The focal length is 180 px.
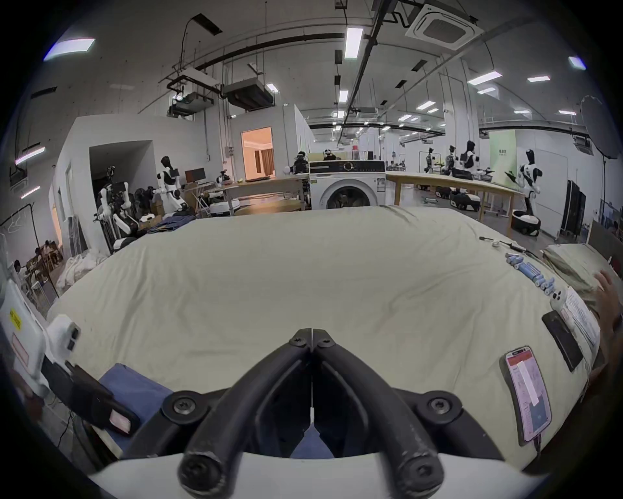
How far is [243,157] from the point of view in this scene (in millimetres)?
5681

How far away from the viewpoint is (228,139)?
518.3cm

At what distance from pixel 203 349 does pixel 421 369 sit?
1.031 ft

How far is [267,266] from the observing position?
45.3 centimetres

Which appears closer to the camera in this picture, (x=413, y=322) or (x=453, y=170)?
(x=413, y=322)

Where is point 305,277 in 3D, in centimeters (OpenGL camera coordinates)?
(-1.2, -6.1, -39.8)

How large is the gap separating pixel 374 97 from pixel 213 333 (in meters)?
9.252

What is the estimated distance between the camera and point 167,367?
0.186 meters

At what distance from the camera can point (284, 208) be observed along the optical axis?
1.786 meters

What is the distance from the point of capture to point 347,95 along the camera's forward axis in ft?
17.307

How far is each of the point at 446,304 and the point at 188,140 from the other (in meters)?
6.634

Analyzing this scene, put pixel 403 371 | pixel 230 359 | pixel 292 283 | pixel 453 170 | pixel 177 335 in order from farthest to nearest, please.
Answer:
1. pixel 453 170
2. pixel 292 283
3. pixel 177 335
4. pixel 230 359
5. pixel 403 371

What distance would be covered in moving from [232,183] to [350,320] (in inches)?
72.69

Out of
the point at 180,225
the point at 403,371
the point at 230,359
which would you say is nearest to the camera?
the point at 403,371

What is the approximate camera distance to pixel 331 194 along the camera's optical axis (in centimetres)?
136.9

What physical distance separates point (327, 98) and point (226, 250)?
8562 millimetres

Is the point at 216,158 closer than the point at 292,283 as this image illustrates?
No

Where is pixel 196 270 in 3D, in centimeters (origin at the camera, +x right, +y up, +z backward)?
(-32.3, -5.8, -45.4)

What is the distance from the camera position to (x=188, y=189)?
379.8cm

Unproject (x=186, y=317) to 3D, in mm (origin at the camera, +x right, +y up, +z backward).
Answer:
(-242, -131, -290)

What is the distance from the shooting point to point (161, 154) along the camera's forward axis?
11.052ft

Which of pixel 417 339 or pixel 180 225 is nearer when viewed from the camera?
pixel 417 339

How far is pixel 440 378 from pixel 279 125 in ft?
21.921
